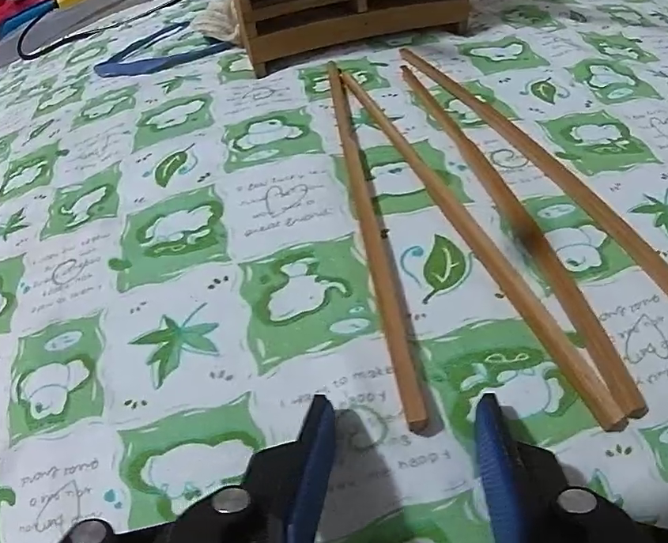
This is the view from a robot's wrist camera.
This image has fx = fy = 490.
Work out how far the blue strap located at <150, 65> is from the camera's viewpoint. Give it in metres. 0.292 m.
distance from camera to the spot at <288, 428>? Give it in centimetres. 12.7 cm.
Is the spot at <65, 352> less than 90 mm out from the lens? No.
